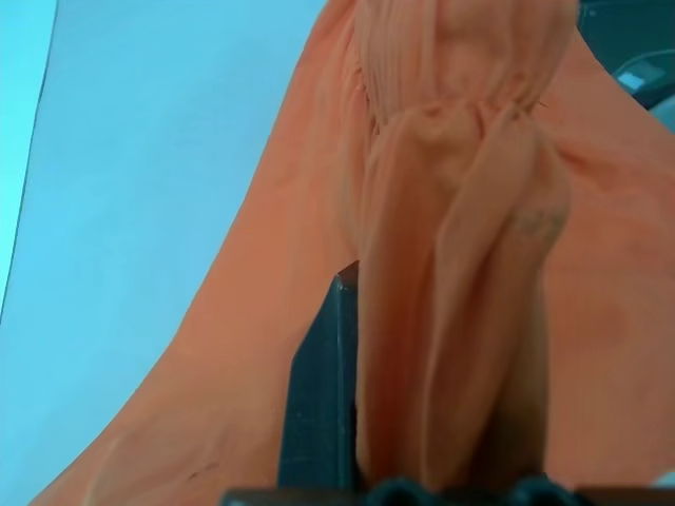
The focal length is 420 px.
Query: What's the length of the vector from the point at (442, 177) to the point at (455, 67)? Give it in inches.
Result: about 0.8 inches
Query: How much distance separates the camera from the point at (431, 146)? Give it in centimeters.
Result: about 6.8 centimeters
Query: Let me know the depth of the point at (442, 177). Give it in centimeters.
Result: about 6.7 centimeters
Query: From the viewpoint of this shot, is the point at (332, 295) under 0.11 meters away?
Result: yes
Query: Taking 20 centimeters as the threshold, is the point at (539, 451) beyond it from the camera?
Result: no
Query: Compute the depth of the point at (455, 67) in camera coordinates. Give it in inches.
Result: about 2.8 inches
